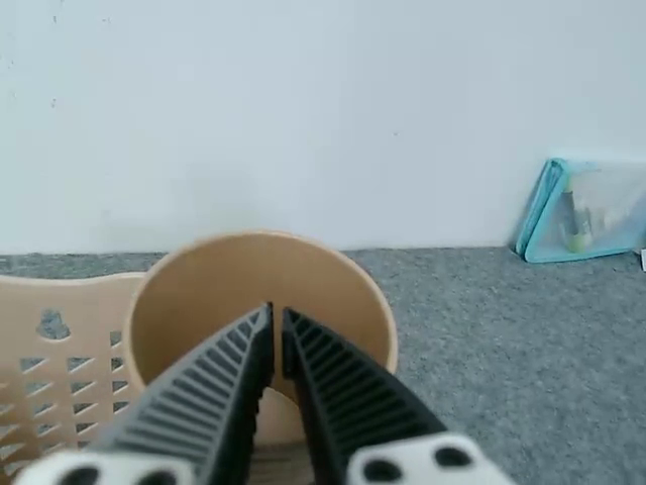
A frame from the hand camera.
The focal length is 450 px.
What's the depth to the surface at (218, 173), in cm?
Around 44.1 cm
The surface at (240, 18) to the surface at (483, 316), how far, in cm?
Around 37.1 cm
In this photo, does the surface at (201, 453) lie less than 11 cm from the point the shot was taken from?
Yes
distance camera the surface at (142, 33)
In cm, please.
Around 34.7 cm
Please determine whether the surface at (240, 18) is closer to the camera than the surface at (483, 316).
Yes
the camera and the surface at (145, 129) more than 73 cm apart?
No
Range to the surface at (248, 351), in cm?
Around 10.6 cm
